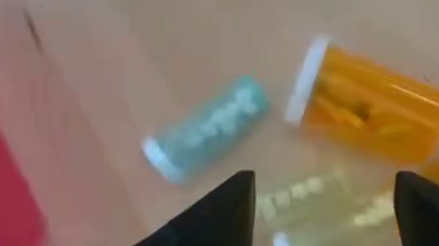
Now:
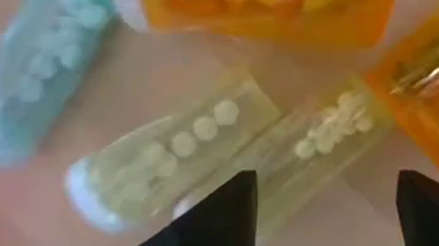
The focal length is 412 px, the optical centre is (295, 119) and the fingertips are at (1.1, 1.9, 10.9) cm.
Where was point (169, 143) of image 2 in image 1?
[274, 196]
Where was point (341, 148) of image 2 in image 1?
[384, 224]
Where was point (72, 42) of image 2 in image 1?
[232, 119]
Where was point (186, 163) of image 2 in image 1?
[283, 210]
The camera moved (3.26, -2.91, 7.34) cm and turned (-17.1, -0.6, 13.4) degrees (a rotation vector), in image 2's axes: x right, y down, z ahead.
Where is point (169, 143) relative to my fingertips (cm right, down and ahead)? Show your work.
In image 1: (274, 196)
Lens distortion: small
Corrected for the turn = (274, 196) rotated by (17.1, 0.6, -13.4) degrees = (282, 75)
Disparity in x = 282 - 169 = 113 px
Pixels from centre = 282 - 295 = -13 px
Depth = (focal length * move right - pixels from centre * move ahead) / disparity = (412 * 3.26 - (-13) * 7.34) / 113 = (1343.12 - (-95.42)) / 113 = 1438.54 / 113 = 12.7 cm
Right of the camera = (x - centre x) * depth / focal length = (169 - 295) * 12.7 / 412 = -3.9 cm
Down from the camera = (y - centre y) * depth / focal length = (143 - 119) * 12.7 / 412 = 0.7 cm
From the fingertips = (right, down, depth) - fingertips = (-3.9, 0.7, 12.7) - (1.1, 1.9, 10.9) = (-5.0, -1.2, 1.8) cm
If I closed now, would that point be between the fingertips? no
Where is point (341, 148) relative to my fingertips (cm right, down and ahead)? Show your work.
In image 1: (384, 224)
Lens distortion: small
Corrected for the turn = (384, 224) rotated by (17.1, 0.6, -13.4) degrees = (394, 77)
Disparity in y = 77 - 148 = -71 px
Pixels from centre = 77 - 119 = -42 px
Depth = (focal length * move down - pixels from centre * move ahead) / disparity = (412 * (-2.91) - (-42) * 7.34) / (-71) = (-1198.92 - (-308.28)) / (-71) = -890.64 / (-71) = 12.5 cm
Right of the camera = (x - centre x) * depth / focal length = (341 - 295) * 12.5 / 412 = 1.4 cm
Down from the camera = (y - centre y) * depth / focal length = (148 - 119) * 12.5 / 412 = 0.9 cm
From the fingertips = (right, down, depth) - fingertips = (1.4, 0.9, 12.5) - (1.1, 1.9, 10.9) = (0.3, -1.0, 1.6) cm
If I closed now, would that point be between the fingertips? no
